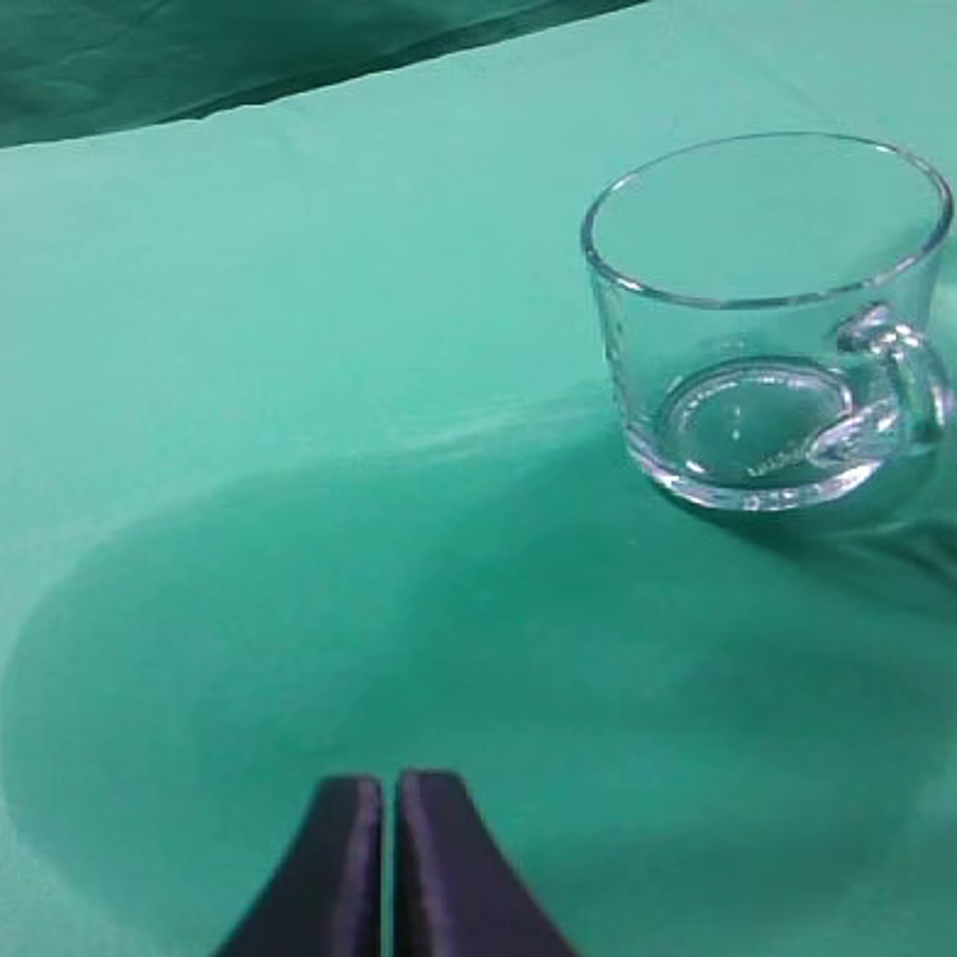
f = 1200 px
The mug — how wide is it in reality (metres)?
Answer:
~0.081 metres
